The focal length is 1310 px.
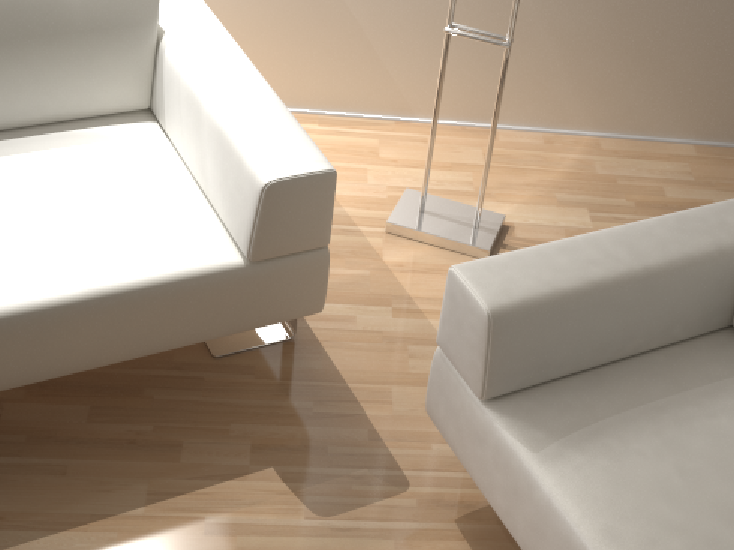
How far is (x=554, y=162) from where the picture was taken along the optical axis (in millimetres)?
3900

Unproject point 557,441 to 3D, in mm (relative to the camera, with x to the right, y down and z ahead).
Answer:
(352, 304, 2431)

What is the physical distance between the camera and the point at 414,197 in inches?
143

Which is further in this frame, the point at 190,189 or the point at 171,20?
the point at 171,20

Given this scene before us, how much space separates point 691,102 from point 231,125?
5.74 ft

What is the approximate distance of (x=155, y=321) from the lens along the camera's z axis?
2749 millimetres

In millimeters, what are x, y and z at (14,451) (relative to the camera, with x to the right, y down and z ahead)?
(-714, 354, 2833)

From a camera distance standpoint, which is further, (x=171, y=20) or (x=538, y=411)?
(x=171, y=20)

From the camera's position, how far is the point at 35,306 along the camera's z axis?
2616 mm

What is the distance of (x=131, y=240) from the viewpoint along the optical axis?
2772 mm

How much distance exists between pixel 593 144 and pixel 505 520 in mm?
1781

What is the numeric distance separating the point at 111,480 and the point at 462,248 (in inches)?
44.9

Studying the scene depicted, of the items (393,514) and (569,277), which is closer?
(569,277)

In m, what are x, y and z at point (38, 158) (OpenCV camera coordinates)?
(-0.72, -0.26, 2.96)

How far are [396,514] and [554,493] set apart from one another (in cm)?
52

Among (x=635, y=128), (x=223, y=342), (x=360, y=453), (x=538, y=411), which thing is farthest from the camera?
(x=635, y=128)

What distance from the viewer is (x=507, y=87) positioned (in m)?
3.94

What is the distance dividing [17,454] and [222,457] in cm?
41

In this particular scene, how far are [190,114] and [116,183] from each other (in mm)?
220

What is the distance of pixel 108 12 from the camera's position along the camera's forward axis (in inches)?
119

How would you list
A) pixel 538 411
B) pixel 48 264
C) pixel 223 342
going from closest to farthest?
1. pixel 538 411
2. pixel 48 264
3. pixel 223 342

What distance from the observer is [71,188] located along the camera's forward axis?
9.46 feet

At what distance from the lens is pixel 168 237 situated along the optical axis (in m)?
2.80
